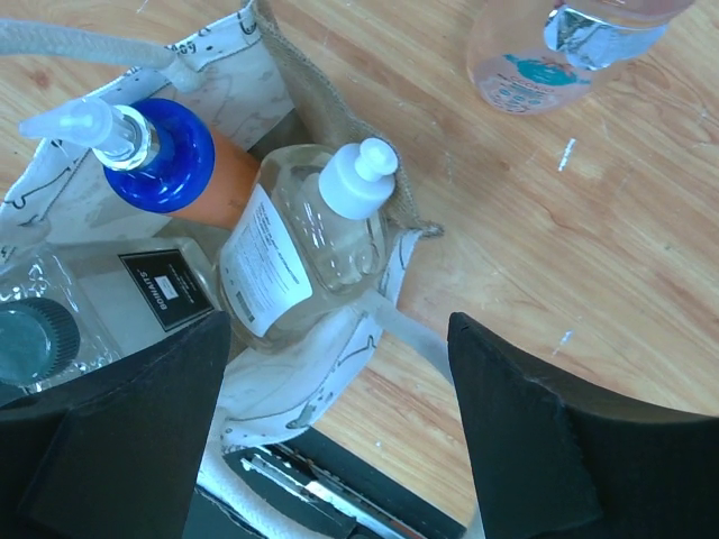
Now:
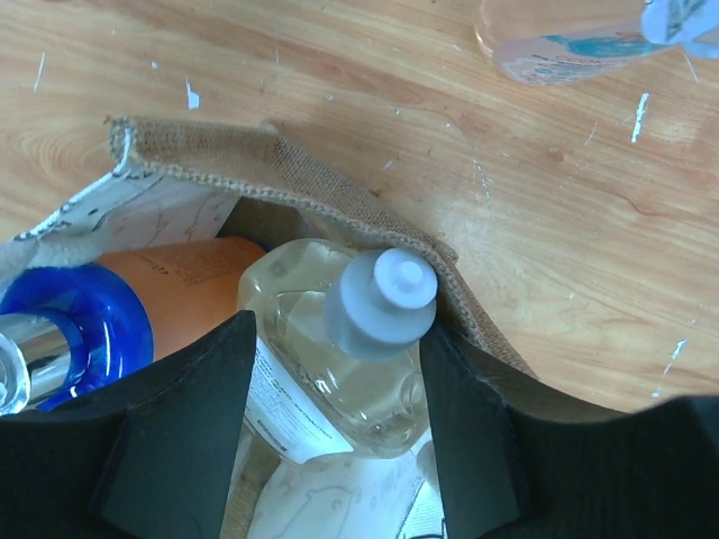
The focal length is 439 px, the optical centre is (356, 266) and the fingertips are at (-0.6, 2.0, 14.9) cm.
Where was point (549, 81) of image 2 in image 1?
[508, 106]
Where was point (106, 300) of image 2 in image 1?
[194, 129]
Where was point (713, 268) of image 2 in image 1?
[600, 279]
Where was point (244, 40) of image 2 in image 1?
[304, 24]
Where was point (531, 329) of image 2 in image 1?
[461, 294]
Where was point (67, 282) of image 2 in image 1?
[174, 112]
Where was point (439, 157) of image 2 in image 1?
[422, 144]
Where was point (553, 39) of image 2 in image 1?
[508, 58]
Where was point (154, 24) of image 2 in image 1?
out of view
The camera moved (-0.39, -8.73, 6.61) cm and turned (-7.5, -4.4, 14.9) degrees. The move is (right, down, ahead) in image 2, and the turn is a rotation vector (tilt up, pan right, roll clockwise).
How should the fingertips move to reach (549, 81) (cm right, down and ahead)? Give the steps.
In image 1: (508, 106)
Lens distortion: small
Without the rotation = (508, 106) rotated by (7.5, 4.4, -14.9) degrees = (499, -10)
Shift in y = -10 - 81 = -91 px
Pixels from centre = -10 - 266 = -276 px
Depth = (focal length * move down - pixels from centre * move ahead) / shift = (439 * (-8.73) - (-276) * 6.61) / (-91) = (-3832.47 - (-1824.36)) / (-91) = -2008.11 / (-91) = 22.1 cm
Right of the camera ~ 9.9 cm
Down from the camera ~ -9.5 cm
From the fingertips = (right, down, depth) - fingertips = (9.9, -9.5, 22.1) - (-0.6, 2.0, 14.9) = (10.5, -11.5, 7.2) cm
Between the fingers? no
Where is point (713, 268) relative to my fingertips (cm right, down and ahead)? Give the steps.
In image 1: (600, 279)
Lens distortion: small
Without the rotation = (600, 279) rotated by (7.5, 4.4, -14.9) degrees = (637, 149)
Shift in y = 149 - 268 = -119 px
Pixels from centre = 149 - 266 = -117 px
Depth = (focal length * move down - pixels from centre * move ahead) / shift = (439 * (-8.73) - (-117) * 6.61) / (-119) = (-3832.47 - (-773.37)) / (-119) = -3059.1 / (-119) = 25.7 cm
Right of the camera ~ 21.3 cm
Down from the camera ~ 0.1 cm
From the fingertips = (right, down, depth) - fingertips = (21.3, 0.1, 25.7) - (-0.6, 2.0, 14.9) = (21.9, -1.9, 10.8) cm
Between the fingers? no
